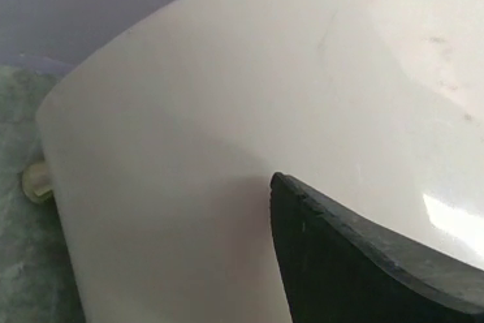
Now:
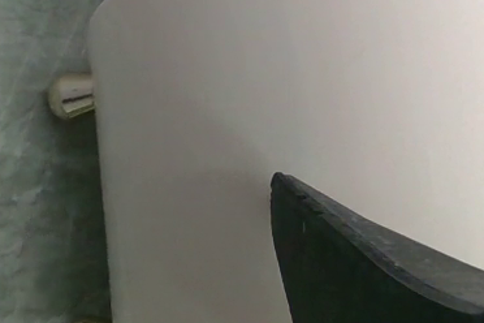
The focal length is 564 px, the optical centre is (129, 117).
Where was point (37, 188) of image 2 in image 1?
[19, 264]
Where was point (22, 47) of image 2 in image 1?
out of view
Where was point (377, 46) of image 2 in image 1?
[239, 120]
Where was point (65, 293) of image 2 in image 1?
out of view
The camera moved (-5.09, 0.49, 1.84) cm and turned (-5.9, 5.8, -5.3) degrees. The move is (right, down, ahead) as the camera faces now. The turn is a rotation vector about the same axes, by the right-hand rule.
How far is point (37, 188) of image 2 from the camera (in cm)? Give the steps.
Match in image 1: (19, 264)
Lens distortion: small
With the camera's turn undone = (19, 264) rotated by (5.9, -5.8, 5.3) degrees = (-49, 193)
Parallax in x = -49 - 37 = -86 px
Pixels from centre = -49 - 129 = -178 px
Depth = (focal length * move right - pixels from centre * move ahead) / parallax = (564 * (-5.09) - (-178) * 1.84) / (-86) = (-2870.76 - (-327.52)) / (-86) = -2543.24 / (-86) = 29.6 cm
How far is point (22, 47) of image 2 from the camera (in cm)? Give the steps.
Match in image 1: out of view, so can't triangulate
Depth by eye ≈ 29.9 cm
